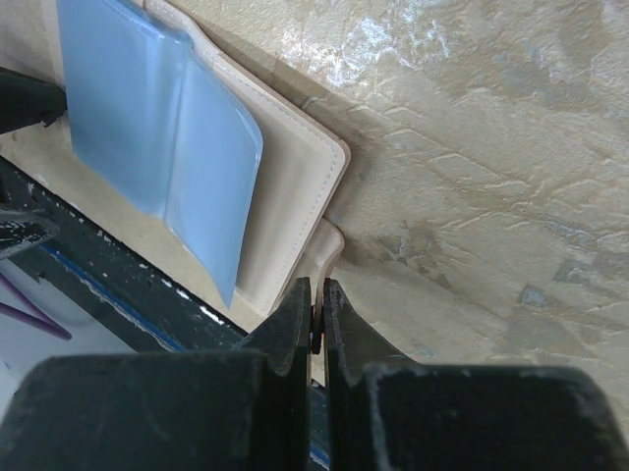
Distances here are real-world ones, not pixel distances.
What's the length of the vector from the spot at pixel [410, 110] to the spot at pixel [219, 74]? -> 2.7 in
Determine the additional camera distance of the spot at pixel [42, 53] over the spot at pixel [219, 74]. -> 2.2 in
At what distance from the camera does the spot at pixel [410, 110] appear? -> 4.6 in
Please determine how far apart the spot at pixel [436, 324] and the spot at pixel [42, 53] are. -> 9.0 in
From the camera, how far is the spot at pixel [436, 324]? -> 6.1 in
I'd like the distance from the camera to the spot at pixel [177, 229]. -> 7.5 in
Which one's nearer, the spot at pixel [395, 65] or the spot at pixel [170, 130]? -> the spot at pixel [395, 65]
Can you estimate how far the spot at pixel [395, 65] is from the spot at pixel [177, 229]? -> 5.1 in
